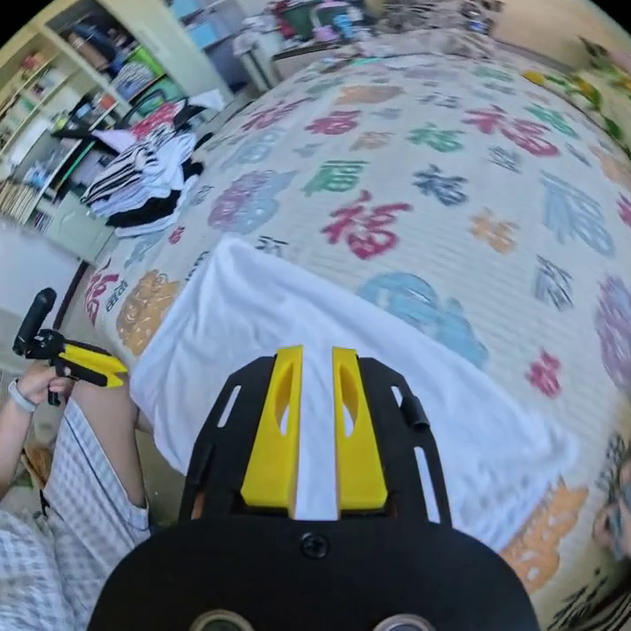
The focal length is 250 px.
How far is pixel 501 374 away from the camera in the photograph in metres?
0.19

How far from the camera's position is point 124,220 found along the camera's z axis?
492 mm

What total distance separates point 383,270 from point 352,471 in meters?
0.23

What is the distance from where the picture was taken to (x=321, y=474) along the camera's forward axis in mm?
201

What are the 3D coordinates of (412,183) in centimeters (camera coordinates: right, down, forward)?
(12.8, -18.2, 30.2)

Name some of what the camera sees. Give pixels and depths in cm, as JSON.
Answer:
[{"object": "bedspread", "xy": [423, 146], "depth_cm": 32.8}]

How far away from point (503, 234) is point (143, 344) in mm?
541

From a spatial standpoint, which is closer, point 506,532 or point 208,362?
point 506,532

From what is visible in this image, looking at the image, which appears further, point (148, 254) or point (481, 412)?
point (148, 254)

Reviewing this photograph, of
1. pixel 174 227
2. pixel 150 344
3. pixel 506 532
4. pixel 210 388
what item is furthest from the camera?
pixel 174 227

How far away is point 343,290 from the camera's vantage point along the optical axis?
0.27 meters

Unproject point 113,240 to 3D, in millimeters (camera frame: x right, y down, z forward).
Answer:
(-602, -250, 592)

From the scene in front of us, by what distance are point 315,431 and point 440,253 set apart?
0.23 meters

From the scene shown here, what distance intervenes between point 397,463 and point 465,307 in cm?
21.2

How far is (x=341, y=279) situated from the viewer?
0.28 meters

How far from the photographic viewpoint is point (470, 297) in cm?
22.4

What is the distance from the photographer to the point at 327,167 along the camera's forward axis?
371 millimetres

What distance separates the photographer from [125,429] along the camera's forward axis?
321 mm
